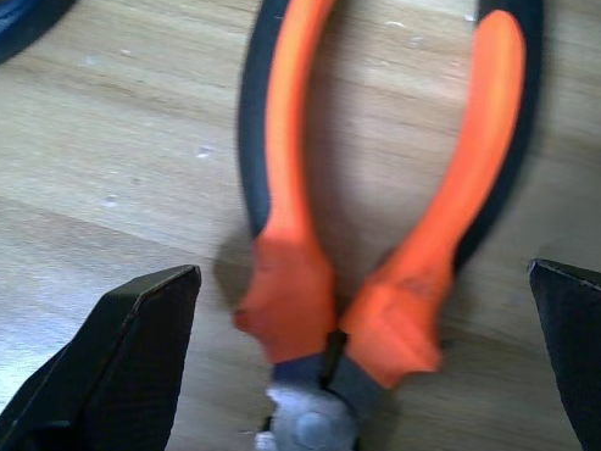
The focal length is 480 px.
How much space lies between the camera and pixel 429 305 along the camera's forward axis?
0.092m

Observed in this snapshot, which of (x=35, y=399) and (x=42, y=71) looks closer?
(x=35, y=399)

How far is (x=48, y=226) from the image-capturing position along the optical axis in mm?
111

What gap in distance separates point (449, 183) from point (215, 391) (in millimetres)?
69

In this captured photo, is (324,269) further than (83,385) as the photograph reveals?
Yes

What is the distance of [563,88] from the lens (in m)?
0.101

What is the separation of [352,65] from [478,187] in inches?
1.48

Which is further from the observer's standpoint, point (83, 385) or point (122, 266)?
point (122, 266)

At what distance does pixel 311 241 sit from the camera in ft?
0.310

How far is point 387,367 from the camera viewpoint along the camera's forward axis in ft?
0.306

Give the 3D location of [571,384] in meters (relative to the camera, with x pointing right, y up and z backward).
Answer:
(0.048, -0.028, -0.082)

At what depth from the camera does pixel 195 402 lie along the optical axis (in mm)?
110

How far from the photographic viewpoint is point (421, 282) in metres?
0.092

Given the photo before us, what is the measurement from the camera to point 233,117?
108mm

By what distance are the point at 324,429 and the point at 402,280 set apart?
1.32 inches

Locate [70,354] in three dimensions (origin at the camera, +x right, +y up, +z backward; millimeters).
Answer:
(-31, -17, -65)

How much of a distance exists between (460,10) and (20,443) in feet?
0.355

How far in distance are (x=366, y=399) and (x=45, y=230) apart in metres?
0.080

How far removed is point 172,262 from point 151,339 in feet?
0.122

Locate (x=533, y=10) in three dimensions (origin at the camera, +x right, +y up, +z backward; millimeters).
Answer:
(45, 42, -93)

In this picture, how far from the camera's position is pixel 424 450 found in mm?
105
